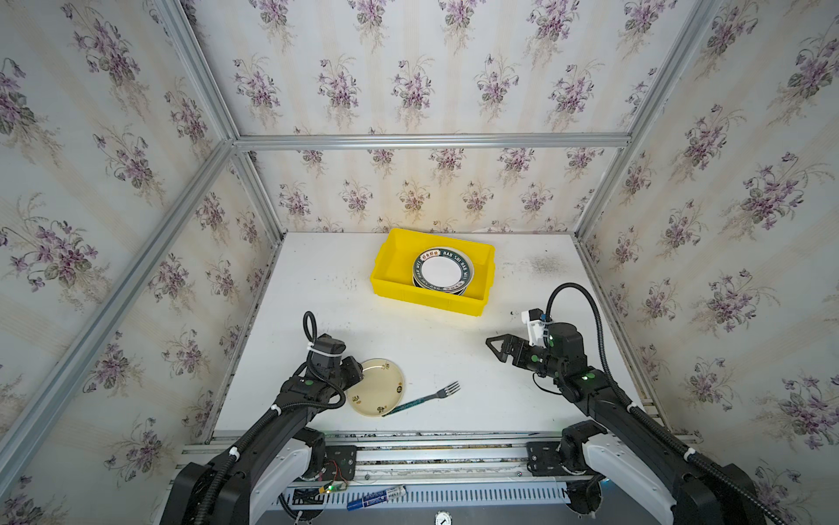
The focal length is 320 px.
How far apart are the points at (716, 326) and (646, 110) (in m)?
0.609
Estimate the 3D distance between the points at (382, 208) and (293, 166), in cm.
33.5
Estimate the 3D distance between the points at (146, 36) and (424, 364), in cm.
102.5
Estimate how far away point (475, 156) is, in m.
1.078
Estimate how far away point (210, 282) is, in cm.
88.7
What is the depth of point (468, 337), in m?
0.960
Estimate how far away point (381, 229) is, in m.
1.262
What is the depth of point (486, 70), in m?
0.884
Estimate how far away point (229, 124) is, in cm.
91.2
